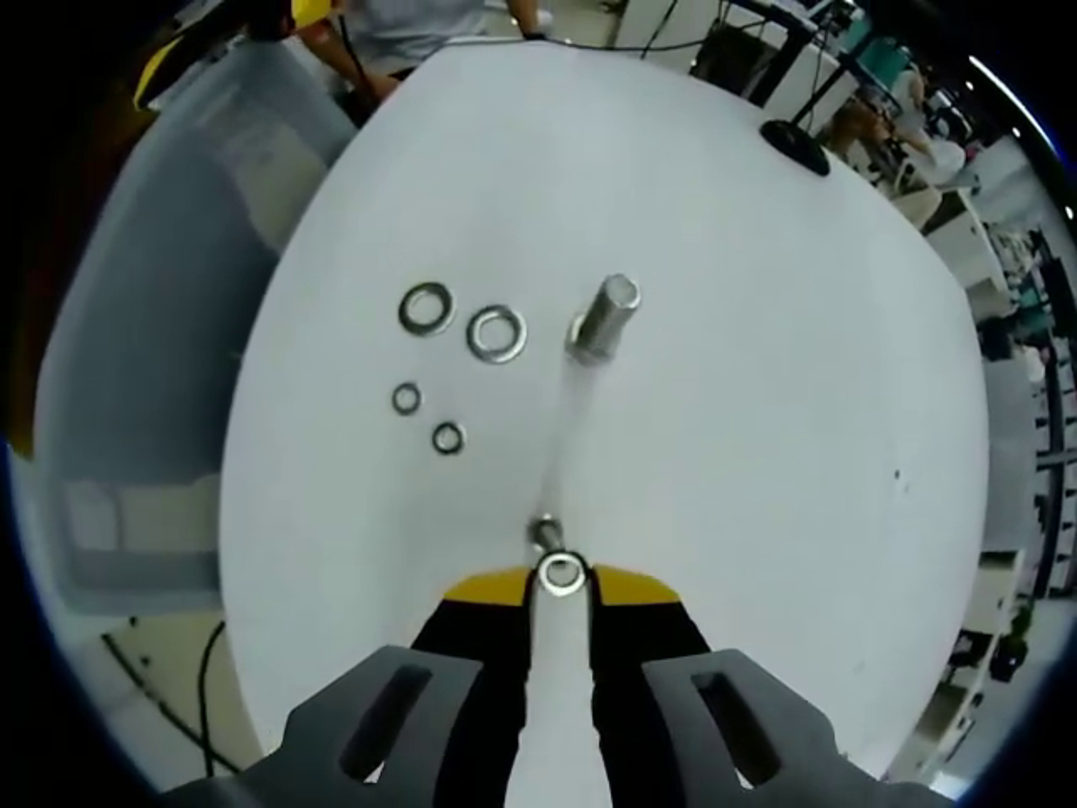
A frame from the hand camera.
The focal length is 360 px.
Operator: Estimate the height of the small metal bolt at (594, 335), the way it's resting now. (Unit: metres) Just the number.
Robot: 0.067
